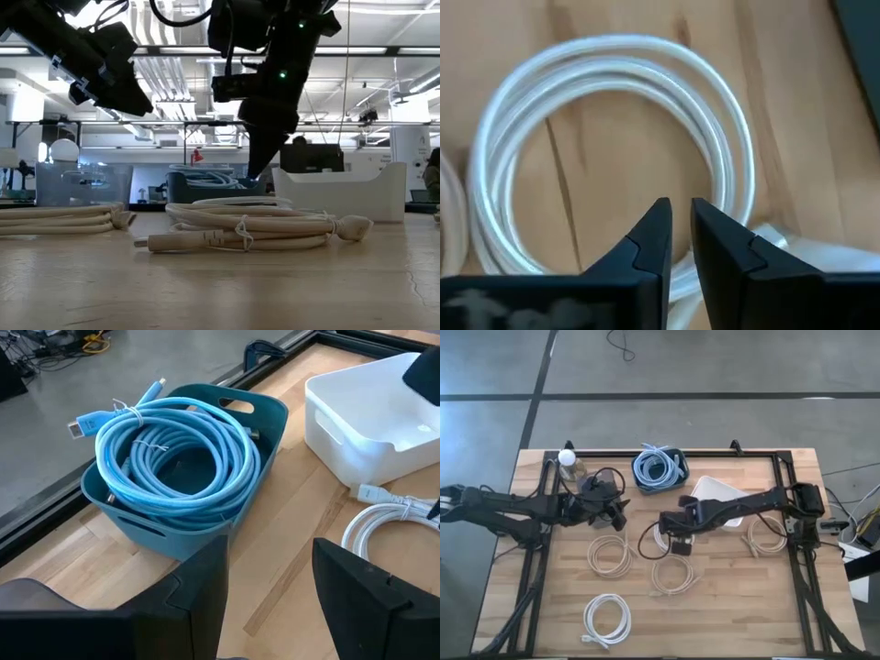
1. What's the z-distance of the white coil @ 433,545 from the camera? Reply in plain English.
Approximately 0.285 m.
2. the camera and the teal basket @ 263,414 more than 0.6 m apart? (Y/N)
N
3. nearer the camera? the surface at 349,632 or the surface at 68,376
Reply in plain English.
The surface at 349,632, it seems.
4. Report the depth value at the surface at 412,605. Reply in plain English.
Approximately 0.057 m.
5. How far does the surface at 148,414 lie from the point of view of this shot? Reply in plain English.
Close to 0.318 m.
